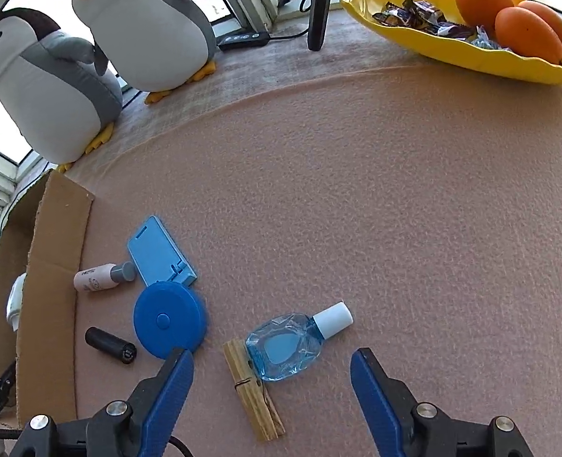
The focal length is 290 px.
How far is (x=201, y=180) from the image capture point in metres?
0.222

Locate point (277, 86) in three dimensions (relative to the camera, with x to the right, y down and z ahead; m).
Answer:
(-0.002, -0.135, 0.249)

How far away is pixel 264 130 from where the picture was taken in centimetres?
22.4

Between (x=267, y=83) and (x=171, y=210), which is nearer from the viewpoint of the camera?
(x=171, y=210)

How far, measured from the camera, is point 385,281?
14.5 centimetres

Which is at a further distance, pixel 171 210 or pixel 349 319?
pixel 171 210

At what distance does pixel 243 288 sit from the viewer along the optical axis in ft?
0.558

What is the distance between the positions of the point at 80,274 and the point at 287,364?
198 mm

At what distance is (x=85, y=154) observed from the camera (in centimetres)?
34.9

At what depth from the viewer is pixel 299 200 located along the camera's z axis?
184mm

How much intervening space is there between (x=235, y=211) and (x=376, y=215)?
9.3cm

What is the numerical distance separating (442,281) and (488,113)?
0.146 metres

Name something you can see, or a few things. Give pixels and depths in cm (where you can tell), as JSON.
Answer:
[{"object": "blue round disc", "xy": [169, 321], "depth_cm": 15.7}, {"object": "wooden clothespin", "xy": [253, 386], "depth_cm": 13.1}, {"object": "yellow bowl", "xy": [478, 53]}, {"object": "blue dropper bottle", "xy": [292, 344], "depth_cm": 13.3}, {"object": "tripod leg", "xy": [318, 4]}, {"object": "box", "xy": [46, 298], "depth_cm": 18.4}]

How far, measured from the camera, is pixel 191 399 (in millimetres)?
149

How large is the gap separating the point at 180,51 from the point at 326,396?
35.0cm

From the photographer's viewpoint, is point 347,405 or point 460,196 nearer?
point 347,405

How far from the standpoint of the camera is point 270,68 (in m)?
0.269

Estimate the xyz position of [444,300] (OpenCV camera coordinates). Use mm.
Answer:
(86, 34, 130)
